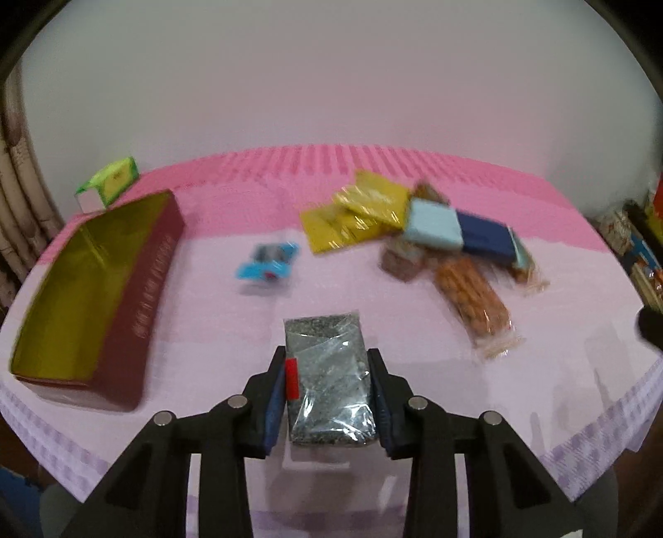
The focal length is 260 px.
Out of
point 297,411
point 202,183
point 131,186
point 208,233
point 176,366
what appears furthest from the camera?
point 131,186

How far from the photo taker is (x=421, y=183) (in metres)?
0.25

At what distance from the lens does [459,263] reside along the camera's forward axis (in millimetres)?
196

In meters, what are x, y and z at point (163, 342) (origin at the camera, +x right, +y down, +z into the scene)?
(-0.131, 0.046, 0.170)

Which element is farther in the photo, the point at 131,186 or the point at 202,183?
the point at 131,186

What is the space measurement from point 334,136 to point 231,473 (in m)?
0.53

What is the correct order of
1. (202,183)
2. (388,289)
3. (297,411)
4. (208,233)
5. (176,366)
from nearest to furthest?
1. (297,411)
2. (176,366)
3. (388,289)
4. (208,233)
5. (202,183)

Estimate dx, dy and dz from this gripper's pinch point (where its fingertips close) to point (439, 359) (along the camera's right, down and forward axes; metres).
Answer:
(0.080, 0.018, 0.032)

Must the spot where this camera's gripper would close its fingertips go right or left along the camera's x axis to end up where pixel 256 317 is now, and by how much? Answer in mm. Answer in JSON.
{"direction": "left", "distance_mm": 53}

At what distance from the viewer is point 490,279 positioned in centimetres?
21.3

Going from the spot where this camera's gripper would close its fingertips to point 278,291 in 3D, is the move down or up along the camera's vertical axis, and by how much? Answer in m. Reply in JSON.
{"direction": "up", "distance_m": 0.030}

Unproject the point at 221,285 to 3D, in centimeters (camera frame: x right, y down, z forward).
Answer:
(-9.3, 0.0, 21.0)

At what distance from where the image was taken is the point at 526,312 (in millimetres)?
184

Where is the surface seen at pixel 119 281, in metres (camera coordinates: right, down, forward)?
(-0.230, -0.004, 0.213)

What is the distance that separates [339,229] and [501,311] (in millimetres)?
165

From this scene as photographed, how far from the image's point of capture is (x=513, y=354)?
6.27 inches

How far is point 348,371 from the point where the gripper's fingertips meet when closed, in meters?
0.03

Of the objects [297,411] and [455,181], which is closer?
[297,411]

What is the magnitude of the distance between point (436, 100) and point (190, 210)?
1.606 feet

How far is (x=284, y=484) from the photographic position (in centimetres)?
11.0

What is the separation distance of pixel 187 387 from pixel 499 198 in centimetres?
47.5

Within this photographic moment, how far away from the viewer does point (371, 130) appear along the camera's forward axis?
1.422 feet

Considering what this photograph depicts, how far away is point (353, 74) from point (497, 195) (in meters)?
0.34

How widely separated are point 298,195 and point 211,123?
1.004 feet

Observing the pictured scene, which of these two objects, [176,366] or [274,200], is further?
[274,200]

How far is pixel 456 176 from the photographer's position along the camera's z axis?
0.37 m

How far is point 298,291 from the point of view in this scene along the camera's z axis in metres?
0.20
